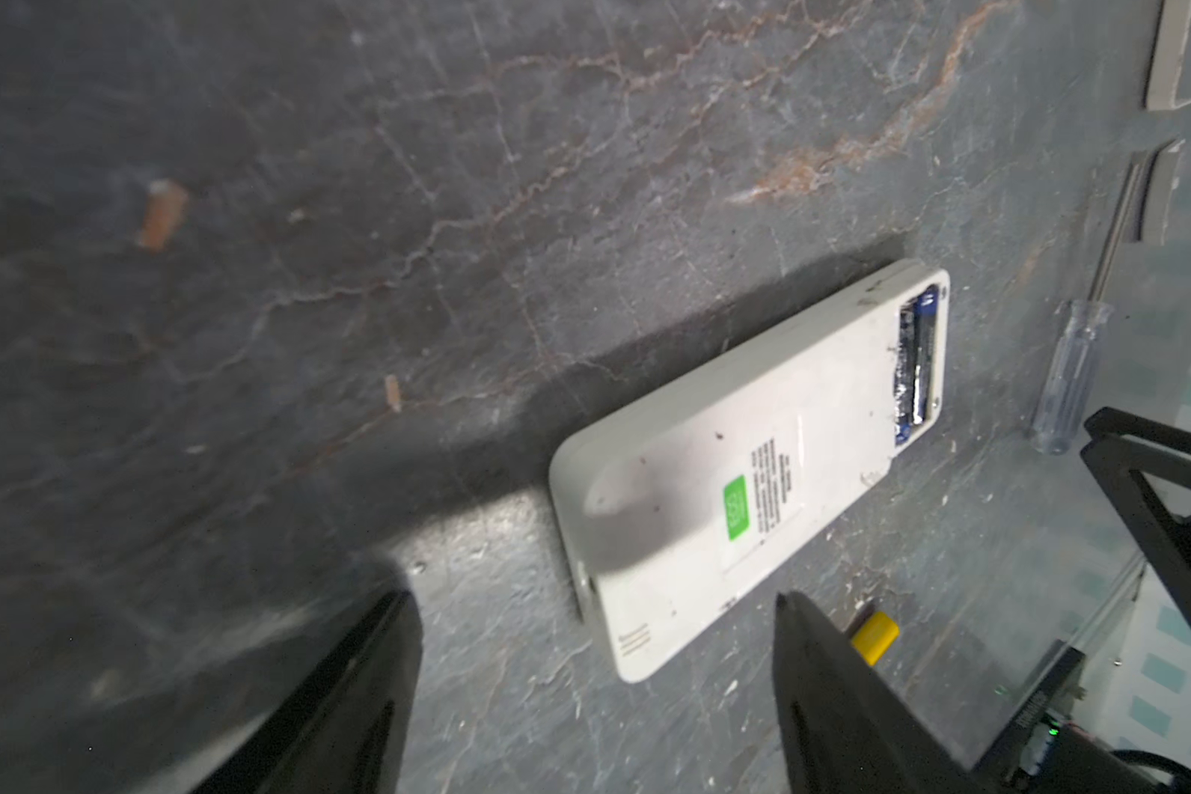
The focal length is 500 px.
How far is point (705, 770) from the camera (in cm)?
16.7
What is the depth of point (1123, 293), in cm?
30.3
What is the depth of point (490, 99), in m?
0.086
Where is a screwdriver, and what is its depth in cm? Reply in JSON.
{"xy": [1077, 351], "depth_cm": 25.3}
